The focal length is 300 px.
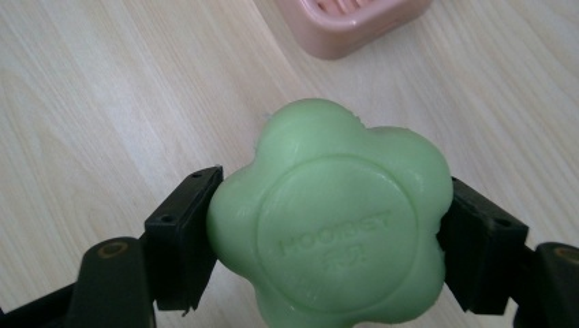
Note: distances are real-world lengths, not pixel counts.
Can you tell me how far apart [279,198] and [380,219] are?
22 mm

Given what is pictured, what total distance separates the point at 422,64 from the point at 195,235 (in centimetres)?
15.9

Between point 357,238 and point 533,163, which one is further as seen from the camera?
point 533,163

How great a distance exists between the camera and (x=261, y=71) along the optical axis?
0.170 meters

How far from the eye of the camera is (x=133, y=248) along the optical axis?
64 millimetres

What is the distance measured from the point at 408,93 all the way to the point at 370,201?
128mm

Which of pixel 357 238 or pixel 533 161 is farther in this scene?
pixel 533 161

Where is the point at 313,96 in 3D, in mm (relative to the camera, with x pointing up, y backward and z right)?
(38, -170, 14)

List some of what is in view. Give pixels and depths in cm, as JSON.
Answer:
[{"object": "green soap", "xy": [331, 219], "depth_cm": 6.4}]

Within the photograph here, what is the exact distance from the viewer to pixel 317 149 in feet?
0.208

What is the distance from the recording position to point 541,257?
0.200 ft

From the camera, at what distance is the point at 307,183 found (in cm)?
6.3

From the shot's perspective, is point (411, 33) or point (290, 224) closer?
point (290, 224)

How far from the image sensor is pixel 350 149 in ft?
0.210

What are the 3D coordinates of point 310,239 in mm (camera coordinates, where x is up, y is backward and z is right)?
(-17, -65, 5)

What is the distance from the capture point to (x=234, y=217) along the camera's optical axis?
2.69 inches

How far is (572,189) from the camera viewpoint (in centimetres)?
17.1

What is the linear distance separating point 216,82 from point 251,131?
35 mm
